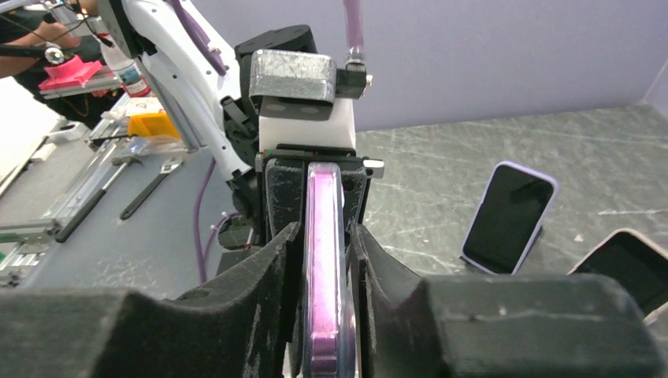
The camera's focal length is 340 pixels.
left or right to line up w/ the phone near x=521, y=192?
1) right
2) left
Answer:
1)
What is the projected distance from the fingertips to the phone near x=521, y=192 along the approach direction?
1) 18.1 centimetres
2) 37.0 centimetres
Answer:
1)
